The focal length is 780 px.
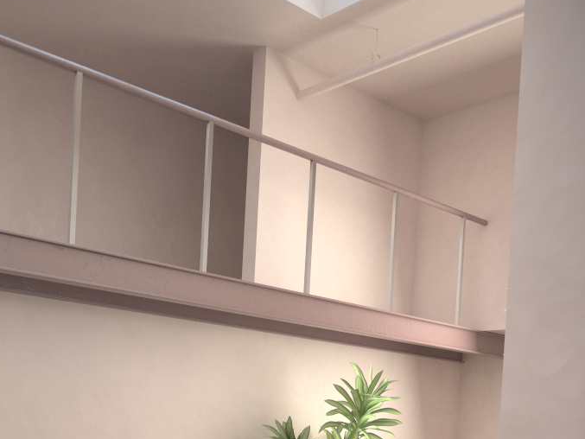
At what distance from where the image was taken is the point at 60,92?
7430 mm

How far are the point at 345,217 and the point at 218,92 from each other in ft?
5.43

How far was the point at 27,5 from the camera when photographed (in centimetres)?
647

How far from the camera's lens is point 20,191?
701cm

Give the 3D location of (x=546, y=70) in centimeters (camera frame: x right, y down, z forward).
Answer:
(44, -25, 145)

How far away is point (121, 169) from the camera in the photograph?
7.69m

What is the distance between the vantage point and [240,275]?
839cm

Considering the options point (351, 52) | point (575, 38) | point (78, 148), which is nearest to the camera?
point (575, 38)

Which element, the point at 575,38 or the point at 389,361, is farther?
the point at 389,361

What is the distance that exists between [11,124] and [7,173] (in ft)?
1.32

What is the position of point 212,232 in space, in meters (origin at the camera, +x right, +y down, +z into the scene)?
(-0.81, 0.15, 8.24)

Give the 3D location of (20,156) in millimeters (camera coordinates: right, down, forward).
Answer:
(-2260, -476, 7073)

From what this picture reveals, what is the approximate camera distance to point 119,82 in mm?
4848

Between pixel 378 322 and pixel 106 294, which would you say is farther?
pixel 378 322

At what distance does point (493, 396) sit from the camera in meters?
7.36

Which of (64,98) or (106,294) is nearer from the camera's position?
(106,294)

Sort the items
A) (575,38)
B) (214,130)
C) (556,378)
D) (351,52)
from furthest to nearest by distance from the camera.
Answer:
(214,130) > (351,52) > (575,38) > (556,378)

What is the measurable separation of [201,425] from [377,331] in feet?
4.95

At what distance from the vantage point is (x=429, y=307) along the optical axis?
24.1 ft

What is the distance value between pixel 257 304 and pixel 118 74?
310cm

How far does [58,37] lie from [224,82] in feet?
4.52

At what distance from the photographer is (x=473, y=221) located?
699 cm

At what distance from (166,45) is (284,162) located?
129 cm
